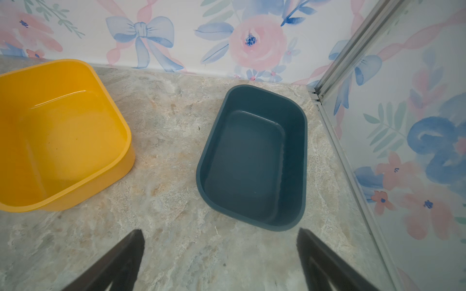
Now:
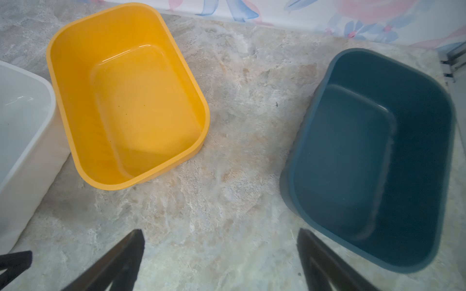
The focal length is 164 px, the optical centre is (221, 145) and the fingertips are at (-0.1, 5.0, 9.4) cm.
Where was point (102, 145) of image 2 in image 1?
[26, 179]
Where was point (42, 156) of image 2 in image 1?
out of view
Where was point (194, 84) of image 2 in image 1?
[118, 115]
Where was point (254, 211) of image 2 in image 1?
[182, 217]
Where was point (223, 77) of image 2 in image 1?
[153, 111]
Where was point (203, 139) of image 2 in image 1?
[124, 156]
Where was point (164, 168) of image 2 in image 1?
[84, 184]
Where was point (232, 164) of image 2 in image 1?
[161, 179]
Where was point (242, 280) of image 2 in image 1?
[171, 284]
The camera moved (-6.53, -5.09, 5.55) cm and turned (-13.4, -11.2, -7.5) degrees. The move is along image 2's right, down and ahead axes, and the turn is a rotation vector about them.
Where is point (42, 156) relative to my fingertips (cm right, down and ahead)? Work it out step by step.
Match in image 1: out of view, so can't triangulate
Depth by eye ≈ 20.6 cm
Right of the camera = (x - centre x) * depth / focal length = (42 - 221) * 20.6 / 164 = -22.5 cm
Down from the camera = (y - centre y) * depth / focal length = (156 - 145) * 20.6 / 164 = 1.4 cm
Offset = (right, down, depth) - fingertips = (-22.5, 1.4, 20.6) - (-0.1, 5.0, 9.4) = (-22.4, -3.6, 11.2) cm
If I closed now, would that point be between the fingertips? no
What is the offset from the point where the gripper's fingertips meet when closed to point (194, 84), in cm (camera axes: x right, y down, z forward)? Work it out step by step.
Match in image 1: (118, 115)
Lens distortion: small
Without the rotation = (118, 115) rotated by (13.4, 11.2, 7.5) degrees = (159, 67)
Shift in x = 159 - 194 = -35 px
Pixels from centre = 159 - 221 = -62 px
Depth = (focal length * move right - pixels from centre * move ahead) / shift = (164 * (-6.53) - (-62) * 5.55) / (-35) = (-1070.92 - (-344.1)) / (-35) = -726.82 / (-35) = 20.8 cm
Right of the camera ≈ -3.4 cm
Down from the camera ≈ -7.3 cm
Offset = (right, down, depth) - fingertips = (-3.4, -7.3, 20.8) - (-0.1, 5.0, 9.4) = (-3.3, -12.3, 11.4) cm
If I closed now, would that point be between the fingertips? no
